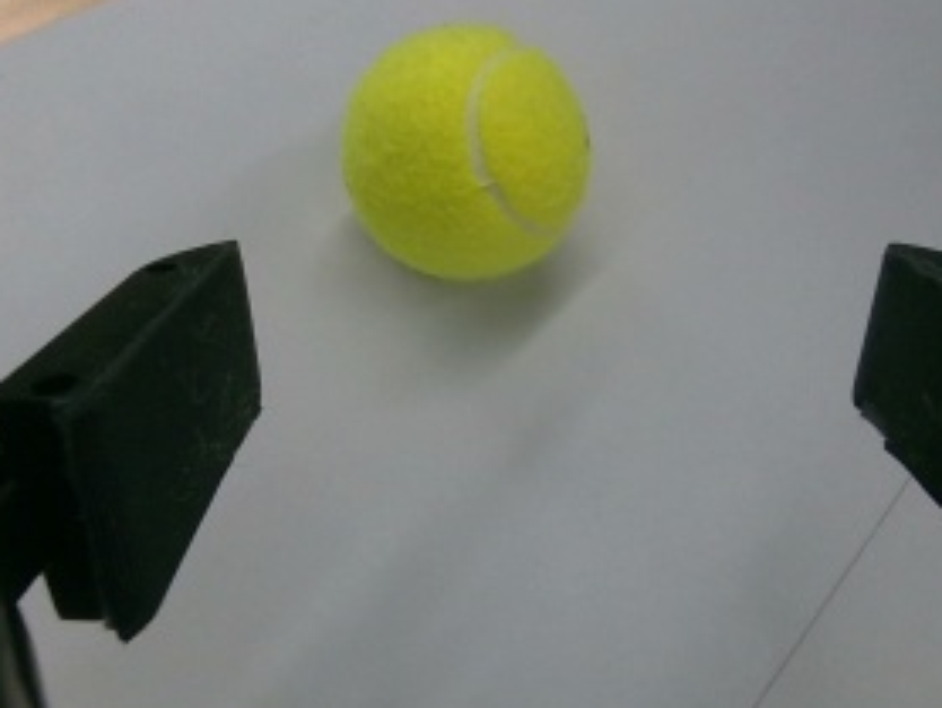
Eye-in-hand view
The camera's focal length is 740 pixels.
I'd like to know the width of the tennis ball located at <465, 133>. Report lengths in centimetres. Digits only.
6.1
distance from camera to the tennis ball located at <465, 133> (centimetres)? Digits only.
16.8
